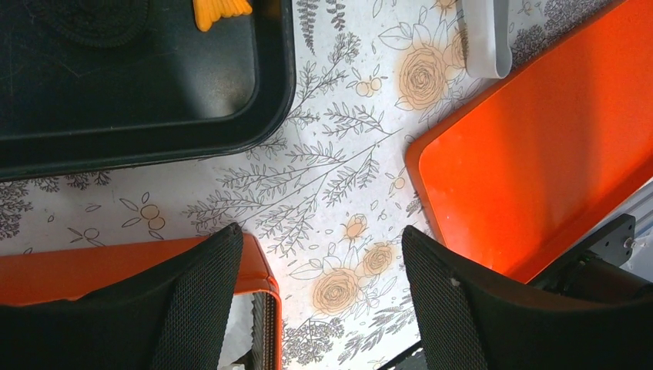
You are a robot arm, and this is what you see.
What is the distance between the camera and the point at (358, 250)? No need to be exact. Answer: 26 cm
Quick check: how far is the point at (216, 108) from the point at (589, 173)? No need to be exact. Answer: 37 cm
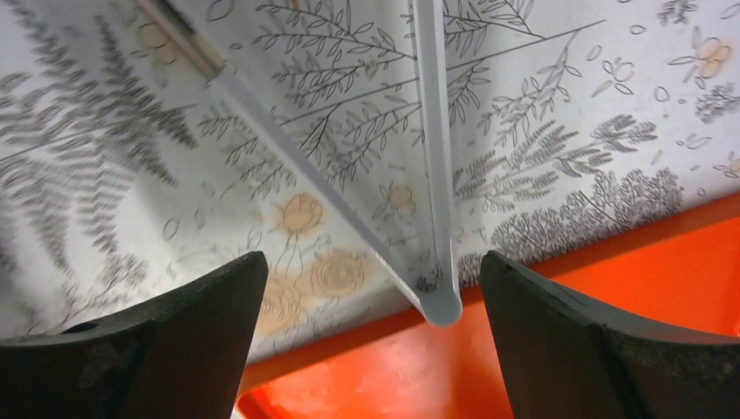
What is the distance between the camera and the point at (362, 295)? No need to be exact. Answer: 20 cm
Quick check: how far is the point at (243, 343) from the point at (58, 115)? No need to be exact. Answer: 10 cm
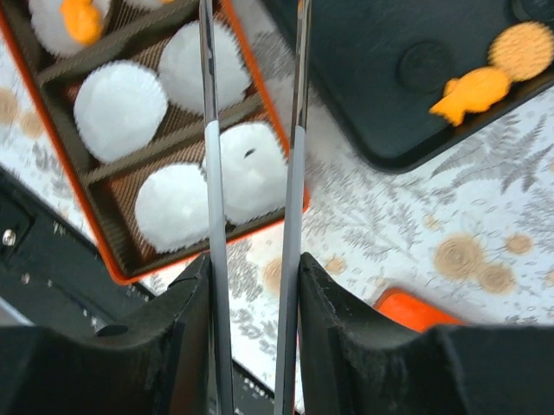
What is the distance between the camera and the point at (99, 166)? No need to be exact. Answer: 38 cm
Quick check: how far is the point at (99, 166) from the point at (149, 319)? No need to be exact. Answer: 35 cm
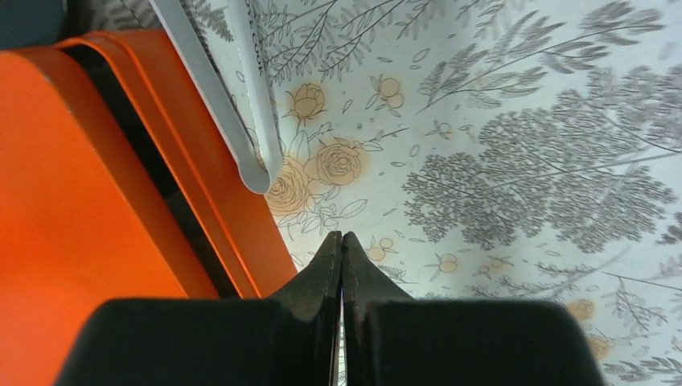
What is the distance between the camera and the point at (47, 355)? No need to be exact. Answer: 20 cm
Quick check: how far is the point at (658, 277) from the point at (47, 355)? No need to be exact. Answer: 37 cm
